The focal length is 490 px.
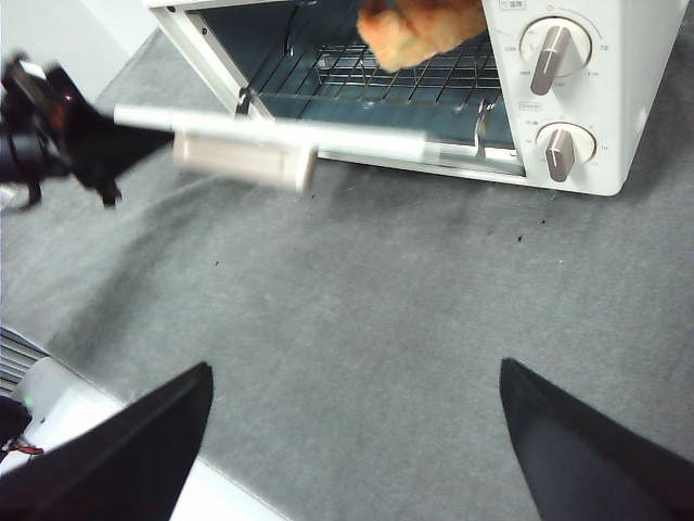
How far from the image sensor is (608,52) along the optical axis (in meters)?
0.25

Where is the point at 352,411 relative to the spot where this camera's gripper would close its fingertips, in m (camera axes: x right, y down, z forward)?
(-0.003, 0.084, 0.241)

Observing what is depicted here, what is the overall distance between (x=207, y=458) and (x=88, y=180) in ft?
0.84

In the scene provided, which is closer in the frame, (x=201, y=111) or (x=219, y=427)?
(x=219, y=427)

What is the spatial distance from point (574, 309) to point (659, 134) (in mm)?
162

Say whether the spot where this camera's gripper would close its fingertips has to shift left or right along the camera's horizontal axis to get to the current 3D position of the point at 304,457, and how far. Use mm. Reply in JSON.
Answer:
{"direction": "left", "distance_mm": 39}

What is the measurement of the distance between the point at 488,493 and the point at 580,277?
6.27 inches

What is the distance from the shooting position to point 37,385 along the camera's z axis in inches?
20.25

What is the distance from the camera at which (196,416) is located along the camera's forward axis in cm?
11.1

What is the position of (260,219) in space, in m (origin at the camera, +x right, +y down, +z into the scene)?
(-0.100, -0.041, 0.512)

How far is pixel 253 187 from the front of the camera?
0.54m

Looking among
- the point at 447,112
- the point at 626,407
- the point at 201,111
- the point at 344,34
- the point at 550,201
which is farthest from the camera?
the point at 201,111

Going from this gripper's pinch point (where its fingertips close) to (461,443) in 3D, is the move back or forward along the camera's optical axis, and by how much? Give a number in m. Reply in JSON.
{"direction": "forward", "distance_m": 0.200}

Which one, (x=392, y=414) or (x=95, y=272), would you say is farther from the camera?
(x=95, y=272)

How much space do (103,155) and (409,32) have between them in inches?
10.92

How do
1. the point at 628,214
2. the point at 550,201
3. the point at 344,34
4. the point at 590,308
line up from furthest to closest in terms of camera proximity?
the point at 344,34 → the point at 550,201 → the point at 628,214 → the point at 590,308

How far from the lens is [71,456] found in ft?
0.26

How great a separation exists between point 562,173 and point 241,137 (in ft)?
0.73

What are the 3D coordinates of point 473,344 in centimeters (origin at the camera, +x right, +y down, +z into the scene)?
(8.5, 6.2, 35.4)

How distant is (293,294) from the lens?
444mm

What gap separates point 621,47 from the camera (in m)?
0.25

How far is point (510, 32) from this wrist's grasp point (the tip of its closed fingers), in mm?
223

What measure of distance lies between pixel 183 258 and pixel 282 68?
0.740 feet

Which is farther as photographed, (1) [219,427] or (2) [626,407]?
(1) [219,427]

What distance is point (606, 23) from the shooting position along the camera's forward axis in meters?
0.24

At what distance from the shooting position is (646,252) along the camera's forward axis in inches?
13.34

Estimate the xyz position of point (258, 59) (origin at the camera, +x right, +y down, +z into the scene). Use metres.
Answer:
(-0.094, -0.194, 0.476)
